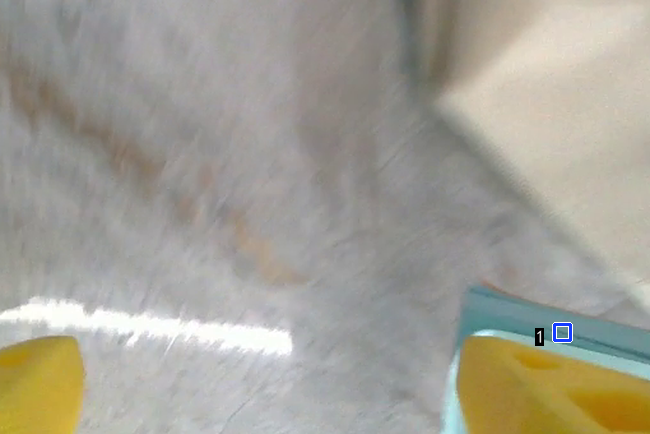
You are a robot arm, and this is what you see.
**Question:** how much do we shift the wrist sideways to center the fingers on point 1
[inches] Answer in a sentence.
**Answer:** That's 2.4in right.

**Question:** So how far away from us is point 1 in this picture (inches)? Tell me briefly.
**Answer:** Approximately 4.1in.

